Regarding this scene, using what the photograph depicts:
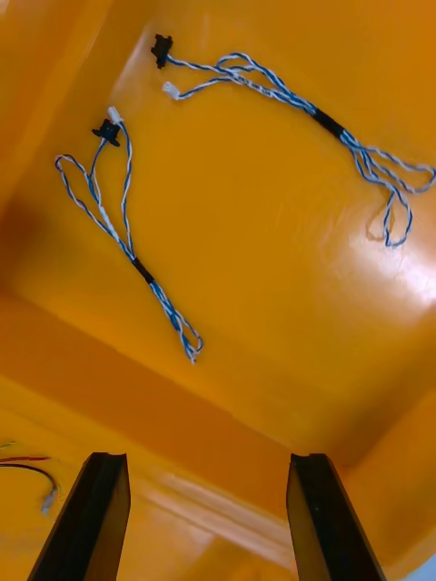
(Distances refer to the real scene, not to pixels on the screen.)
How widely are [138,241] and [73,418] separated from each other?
0.10m

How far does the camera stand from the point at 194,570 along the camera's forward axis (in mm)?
300

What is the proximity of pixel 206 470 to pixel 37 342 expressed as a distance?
0.12 m

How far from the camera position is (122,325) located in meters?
0.23

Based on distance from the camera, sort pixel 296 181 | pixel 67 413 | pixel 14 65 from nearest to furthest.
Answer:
1. pixel 14 65
2. pixel 67 413
3. pixel 296 181

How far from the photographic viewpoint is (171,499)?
0.632 feet

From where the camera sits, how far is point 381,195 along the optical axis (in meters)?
0.21

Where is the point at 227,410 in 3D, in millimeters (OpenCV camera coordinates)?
(12, 85, 251)

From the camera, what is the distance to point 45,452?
18.0cm

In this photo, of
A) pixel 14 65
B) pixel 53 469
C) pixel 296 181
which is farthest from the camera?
pixel 53 469

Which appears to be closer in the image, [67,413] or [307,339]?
[67,413]

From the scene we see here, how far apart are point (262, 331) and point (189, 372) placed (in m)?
0.06

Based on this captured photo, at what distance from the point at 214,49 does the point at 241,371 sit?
189 millimetres

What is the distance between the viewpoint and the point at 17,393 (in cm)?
17.0

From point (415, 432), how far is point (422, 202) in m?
0.16

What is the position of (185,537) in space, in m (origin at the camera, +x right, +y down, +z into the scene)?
(-0.020, 0.201, 0.288)

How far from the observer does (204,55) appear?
0.600 feet

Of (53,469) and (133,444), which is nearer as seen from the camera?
(133,444)

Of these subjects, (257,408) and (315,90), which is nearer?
(315,90)

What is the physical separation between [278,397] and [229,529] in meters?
0.09

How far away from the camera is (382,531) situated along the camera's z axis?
9.05 inches

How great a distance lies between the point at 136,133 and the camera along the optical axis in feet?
0.64

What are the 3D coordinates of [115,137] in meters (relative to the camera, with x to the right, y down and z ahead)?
(-0.051, -0.082, 0.192)
